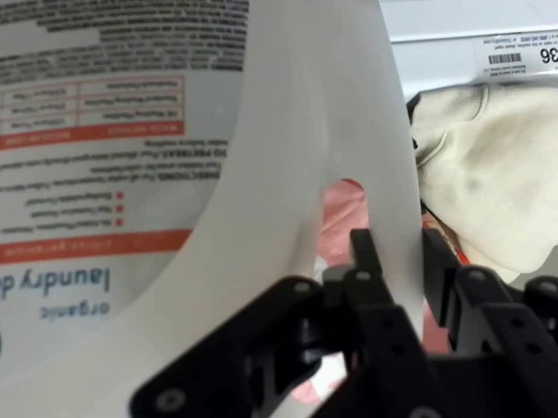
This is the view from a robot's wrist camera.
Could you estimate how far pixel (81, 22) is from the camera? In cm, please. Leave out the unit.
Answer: 13.1
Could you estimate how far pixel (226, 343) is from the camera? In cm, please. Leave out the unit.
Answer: 9.8
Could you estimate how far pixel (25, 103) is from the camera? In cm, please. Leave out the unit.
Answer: 12.7
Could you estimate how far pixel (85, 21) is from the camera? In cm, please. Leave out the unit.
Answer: 13.1
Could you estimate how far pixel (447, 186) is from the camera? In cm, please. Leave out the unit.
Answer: 36.3
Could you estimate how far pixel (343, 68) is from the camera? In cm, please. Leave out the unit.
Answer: 14.8
